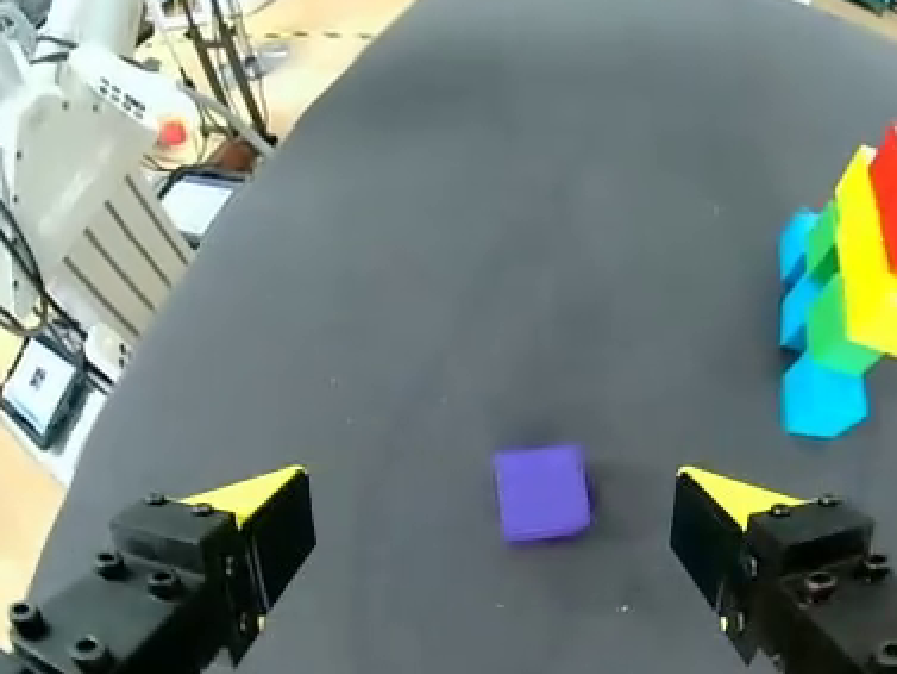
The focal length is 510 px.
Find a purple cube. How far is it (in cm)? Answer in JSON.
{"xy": [543, 491], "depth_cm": 16.1}
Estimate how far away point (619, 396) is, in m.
0.213
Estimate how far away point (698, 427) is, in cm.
20.4
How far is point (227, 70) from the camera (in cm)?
150.4
